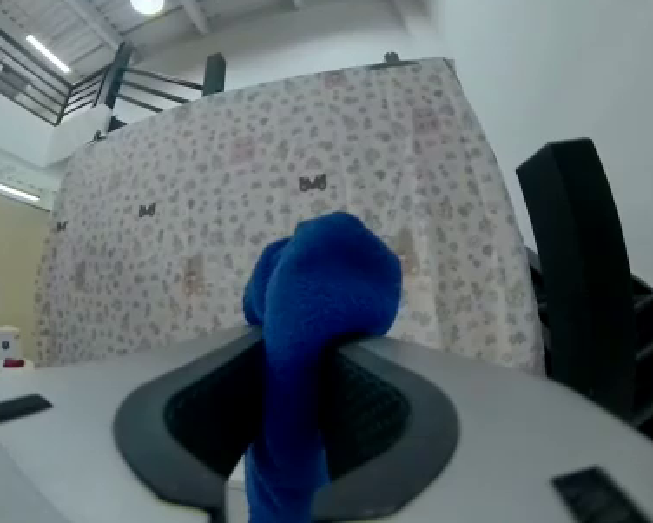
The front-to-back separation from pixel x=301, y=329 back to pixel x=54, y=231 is 31 inches.
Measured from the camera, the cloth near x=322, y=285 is 4 inches away.
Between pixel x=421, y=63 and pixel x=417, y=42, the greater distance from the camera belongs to pixel x=417, y=42.
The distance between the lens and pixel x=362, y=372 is 3 inches.
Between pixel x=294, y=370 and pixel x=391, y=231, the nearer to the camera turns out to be pixel x=294, y=370.
